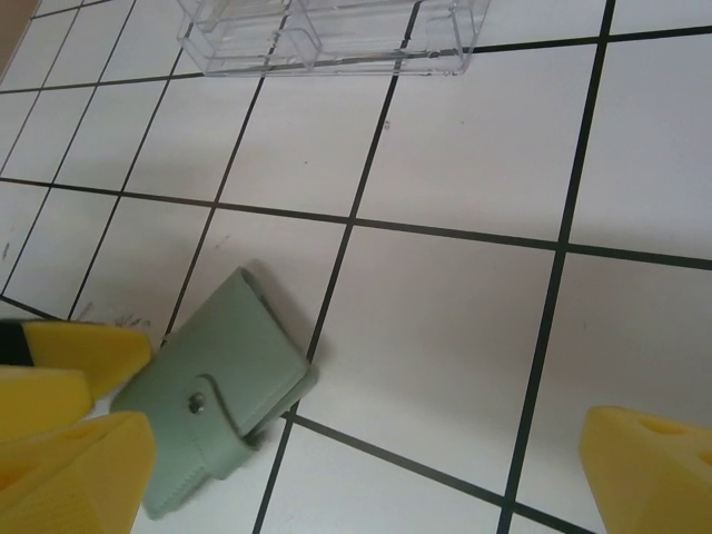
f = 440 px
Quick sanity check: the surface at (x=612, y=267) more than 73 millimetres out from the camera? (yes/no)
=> yes
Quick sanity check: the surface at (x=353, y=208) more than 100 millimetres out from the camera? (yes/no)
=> yes
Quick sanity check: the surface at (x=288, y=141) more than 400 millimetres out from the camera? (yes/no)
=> no
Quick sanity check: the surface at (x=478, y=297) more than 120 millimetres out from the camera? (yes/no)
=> yes
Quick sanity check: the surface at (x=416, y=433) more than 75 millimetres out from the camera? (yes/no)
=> yes
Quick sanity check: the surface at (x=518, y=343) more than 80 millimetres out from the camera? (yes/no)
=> yes
